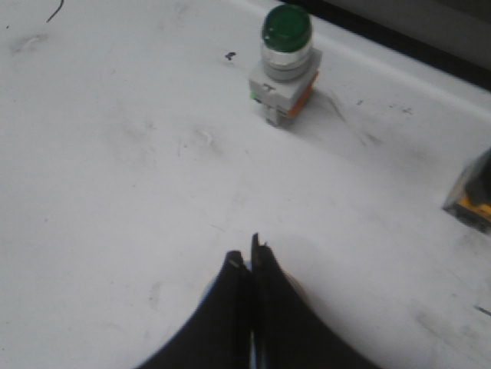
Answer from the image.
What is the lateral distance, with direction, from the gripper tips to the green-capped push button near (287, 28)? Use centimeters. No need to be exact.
Maybe 2 centimeters right.
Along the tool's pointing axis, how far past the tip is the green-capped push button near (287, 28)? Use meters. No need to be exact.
The green-capped push button near (287, 28): 0.10 meters.
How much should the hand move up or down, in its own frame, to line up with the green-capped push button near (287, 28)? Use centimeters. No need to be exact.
It's 7 centimeters up in the gripper's frame.
